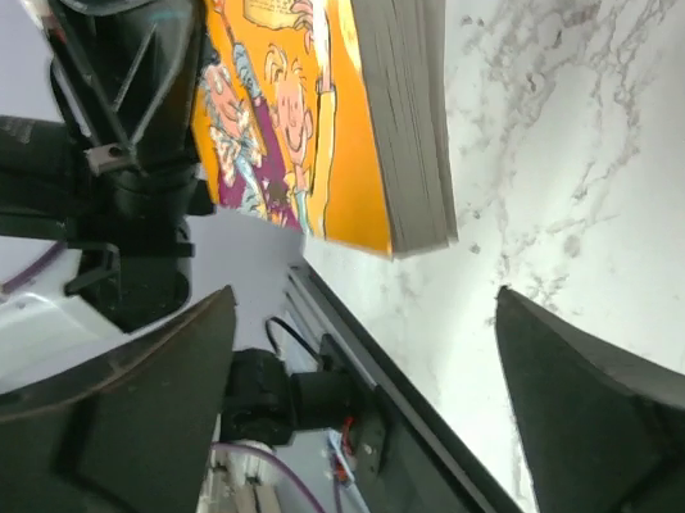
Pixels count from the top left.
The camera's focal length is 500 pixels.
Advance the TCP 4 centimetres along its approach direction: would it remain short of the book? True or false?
false
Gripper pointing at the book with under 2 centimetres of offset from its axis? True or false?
false
